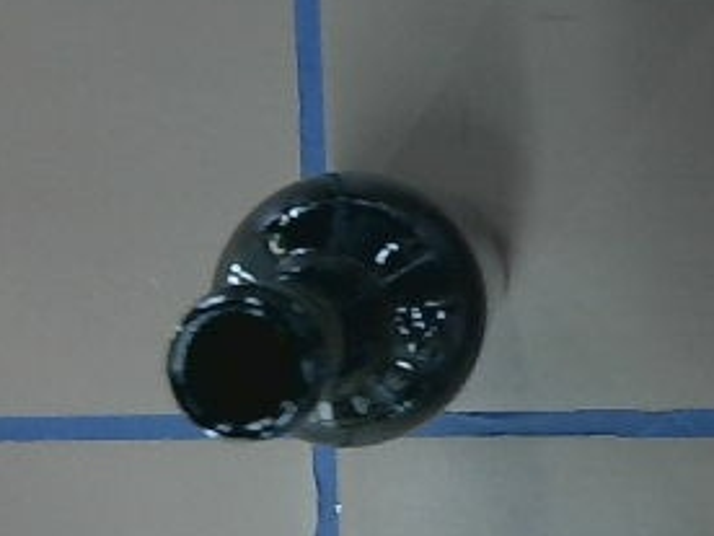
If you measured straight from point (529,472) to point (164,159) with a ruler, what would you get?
The distance is about 18.7 centimeters.
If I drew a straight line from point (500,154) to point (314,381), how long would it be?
They're about 24.8 centimeters apart.
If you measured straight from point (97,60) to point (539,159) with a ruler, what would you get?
It comes to 17.7 centimeters.
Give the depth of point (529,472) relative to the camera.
46.1 centimeters or so.
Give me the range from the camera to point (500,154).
The depth is 45.6 centimeters.
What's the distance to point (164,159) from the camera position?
About 47.8 centimeters.
